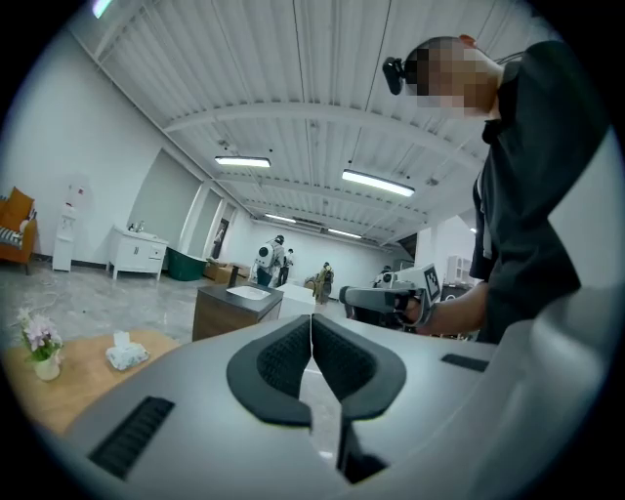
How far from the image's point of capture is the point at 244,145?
2341 millimetres

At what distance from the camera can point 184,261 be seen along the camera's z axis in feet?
8.64

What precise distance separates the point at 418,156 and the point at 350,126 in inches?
42.69

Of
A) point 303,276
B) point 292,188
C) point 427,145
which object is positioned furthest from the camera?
point 303,276

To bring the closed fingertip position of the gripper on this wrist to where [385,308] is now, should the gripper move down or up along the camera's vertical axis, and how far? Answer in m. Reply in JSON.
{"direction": "down", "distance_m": 0.031}

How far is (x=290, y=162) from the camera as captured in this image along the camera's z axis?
8.709 feet

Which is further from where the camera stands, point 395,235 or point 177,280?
point 395,235

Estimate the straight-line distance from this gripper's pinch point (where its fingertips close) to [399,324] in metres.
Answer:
0.16

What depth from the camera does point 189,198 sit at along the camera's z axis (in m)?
3.16

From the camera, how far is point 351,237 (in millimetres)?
5154

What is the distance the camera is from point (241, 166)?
10.096 ft

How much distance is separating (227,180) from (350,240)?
14.167ft

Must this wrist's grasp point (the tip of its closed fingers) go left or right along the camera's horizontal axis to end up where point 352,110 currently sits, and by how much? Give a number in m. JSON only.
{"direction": "right", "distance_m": 0.477}

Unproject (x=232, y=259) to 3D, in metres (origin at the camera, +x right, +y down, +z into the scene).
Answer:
(-2.704, 0.473, 4.844)

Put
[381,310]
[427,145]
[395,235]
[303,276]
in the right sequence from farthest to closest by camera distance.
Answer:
[303,276] > [395,235] > [427,145] > [381,310]

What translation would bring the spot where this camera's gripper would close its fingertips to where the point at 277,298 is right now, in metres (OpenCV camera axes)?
(-0.313, 0.449, 1.237)

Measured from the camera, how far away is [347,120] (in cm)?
134.0

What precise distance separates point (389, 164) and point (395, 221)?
7.458 feet

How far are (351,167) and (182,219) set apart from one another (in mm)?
4144

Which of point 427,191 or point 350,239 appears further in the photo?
point 350,239

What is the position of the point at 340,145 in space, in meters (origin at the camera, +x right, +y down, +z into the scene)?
(0.462, -1.517, 1.965)

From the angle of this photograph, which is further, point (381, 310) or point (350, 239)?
point (350, 239)

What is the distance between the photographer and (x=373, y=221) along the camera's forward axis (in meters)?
4.41

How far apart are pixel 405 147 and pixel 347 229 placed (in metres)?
3.45

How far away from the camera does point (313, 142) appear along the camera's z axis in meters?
2.01

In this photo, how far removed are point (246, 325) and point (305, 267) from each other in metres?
4.34

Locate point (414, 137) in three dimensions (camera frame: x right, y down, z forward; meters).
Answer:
(1.202, -1.251, 1.252)
